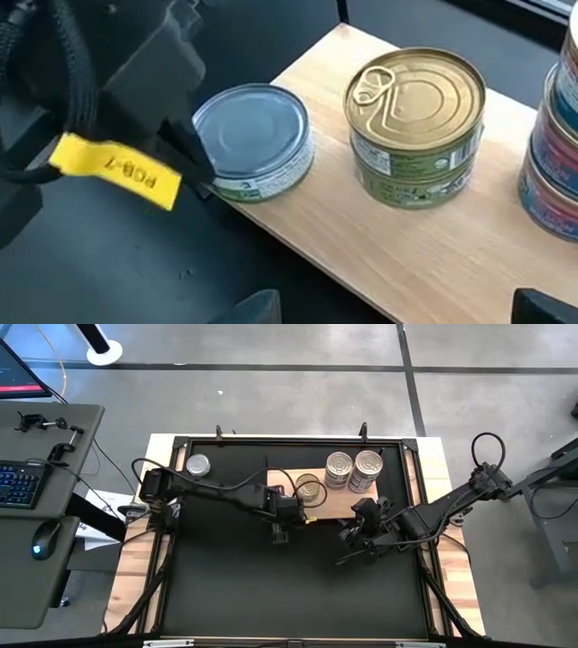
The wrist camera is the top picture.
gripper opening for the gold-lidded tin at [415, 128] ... 8.0 cm.
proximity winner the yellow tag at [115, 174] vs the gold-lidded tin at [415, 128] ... The yellow tag.
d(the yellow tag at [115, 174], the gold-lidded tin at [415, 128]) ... 15.8 cm.
